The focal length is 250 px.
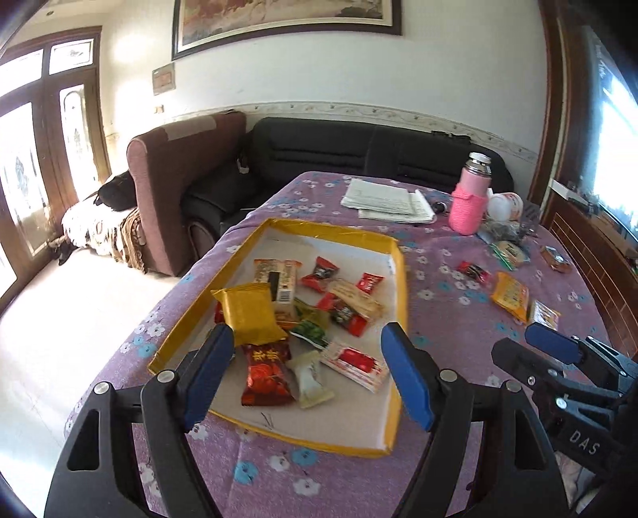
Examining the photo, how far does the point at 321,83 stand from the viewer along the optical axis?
141.3 centimetres

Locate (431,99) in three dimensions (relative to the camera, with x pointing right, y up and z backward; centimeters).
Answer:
(85.6, 111.6, -126.0)

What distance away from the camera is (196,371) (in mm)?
76

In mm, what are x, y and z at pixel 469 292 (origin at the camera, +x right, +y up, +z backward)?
(266, -51, -336)

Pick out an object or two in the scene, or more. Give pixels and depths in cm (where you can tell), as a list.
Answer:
- orange packet (510, 296): 30.1 cm
- pink-sleeved flask (471, 197): 42.5 cm
- small red packet (473, 272): 35.6 cm
- pale yellow packet (545, 315)
- shallow yellow-rimmed box (400, 287)
- gold packet (249, 313): 23.1 cm

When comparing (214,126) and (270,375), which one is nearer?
(270,375)

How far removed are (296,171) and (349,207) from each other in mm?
1077

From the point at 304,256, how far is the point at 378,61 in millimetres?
1653

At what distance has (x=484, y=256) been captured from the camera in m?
0.404

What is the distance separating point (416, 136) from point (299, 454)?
1660 millimetres

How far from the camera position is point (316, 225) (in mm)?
409

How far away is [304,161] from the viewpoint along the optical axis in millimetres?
1499

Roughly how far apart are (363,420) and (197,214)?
135.3 cm

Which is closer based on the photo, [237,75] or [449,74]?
[449,74]

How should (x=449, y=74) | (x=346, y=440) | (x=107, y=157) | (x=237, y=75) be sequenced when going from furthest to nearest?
1. (x=107, y=157)
2. (x=237, y=75)
3. (x=449, y=74)
4. (x=346, y=440)

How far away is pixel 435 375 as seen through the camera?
0.073 metres

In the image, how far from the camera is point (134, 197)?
142.6 cm

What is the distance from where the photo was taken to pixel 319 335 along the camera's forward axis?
25.6cm
